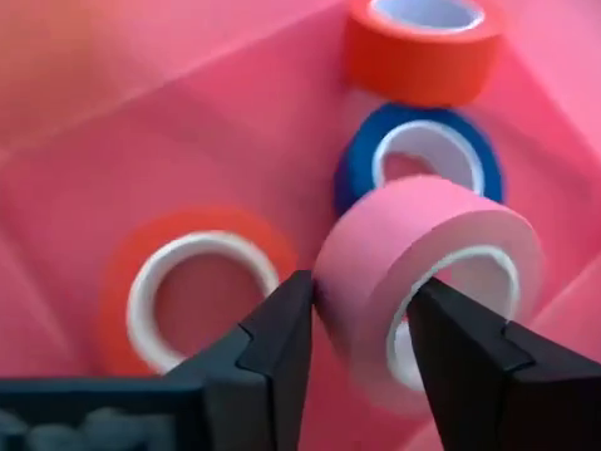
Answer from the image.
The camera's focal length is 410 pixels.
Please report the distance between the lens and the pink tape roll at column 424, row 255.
9.5 centimeters
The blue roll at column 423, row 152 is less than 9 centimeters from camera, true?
No
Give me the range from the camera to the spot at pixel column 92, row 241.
14.9 centimeters
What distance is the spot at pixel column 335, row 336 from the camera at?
10.3 centimeters
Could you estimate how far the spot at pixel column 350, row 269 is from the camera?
9.9 centimeters
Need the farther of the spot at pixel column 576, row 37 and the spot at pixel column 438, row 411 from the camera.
The spot at pixel column 576, row 37
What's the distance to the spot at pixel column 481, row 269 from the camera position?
10.8 centimeters
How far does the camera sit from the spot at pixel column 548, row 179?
18.6 centimeters
